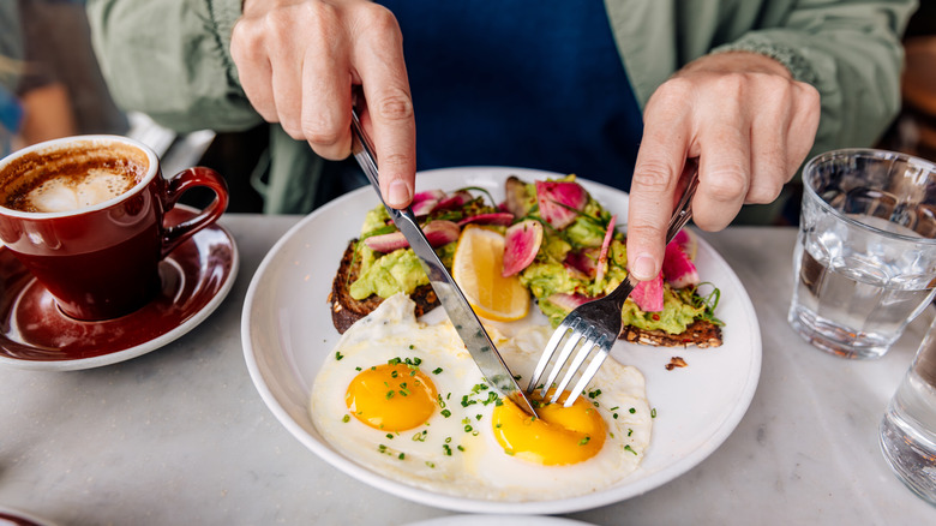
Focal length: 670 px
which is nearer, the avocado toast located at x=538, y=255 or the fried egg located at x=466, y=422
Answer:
The fried egg.
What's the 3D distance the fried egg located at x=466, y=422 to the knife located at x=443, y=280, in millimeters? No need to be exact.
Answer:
About 70 mm.
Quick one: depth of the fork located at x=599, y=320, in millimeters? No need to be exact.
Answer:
About 334 mm.
